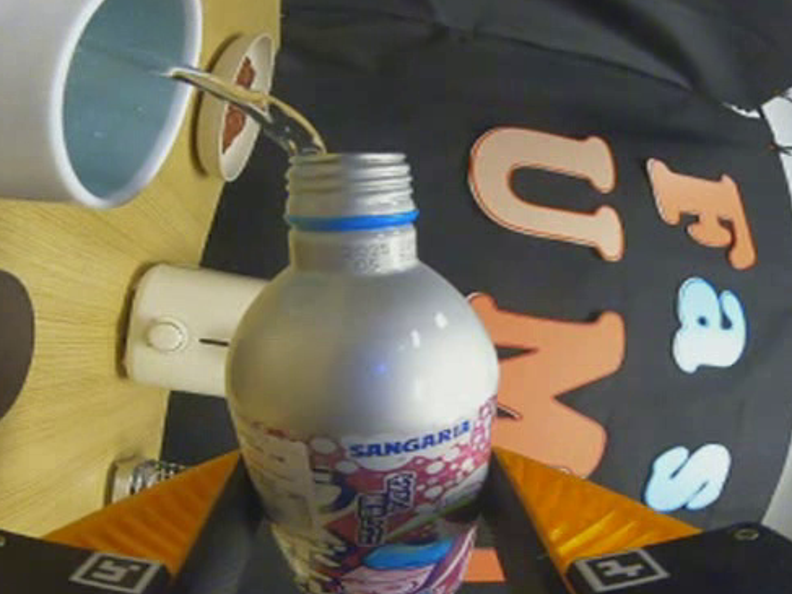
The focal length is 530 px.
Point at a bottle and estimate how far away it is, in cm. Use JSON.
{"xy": [360, 358], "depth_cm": 10.2}
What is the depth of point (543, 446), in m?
0.795
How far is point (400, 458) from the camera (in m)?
0.103
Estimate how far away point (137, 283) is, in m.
0.459
